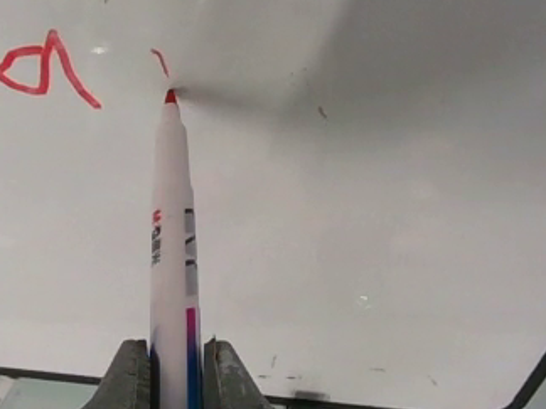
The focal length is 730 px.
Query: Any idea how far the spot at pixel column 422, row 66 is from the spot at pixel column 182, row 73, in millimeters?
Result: About 58mm.
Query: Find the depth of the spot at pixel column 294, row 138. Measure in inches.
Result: 7.9in or so.
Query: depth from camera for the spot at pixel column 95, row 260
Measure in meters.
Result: Estimated at 0.239m.
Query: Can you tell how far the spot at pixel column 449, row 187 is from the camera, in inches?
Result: About 8.3in.
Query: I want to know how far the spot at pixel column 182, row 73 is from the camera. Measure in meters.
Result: 0.185m, roughly.
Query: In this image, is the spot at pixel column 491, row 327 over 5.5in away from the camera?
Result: Yes
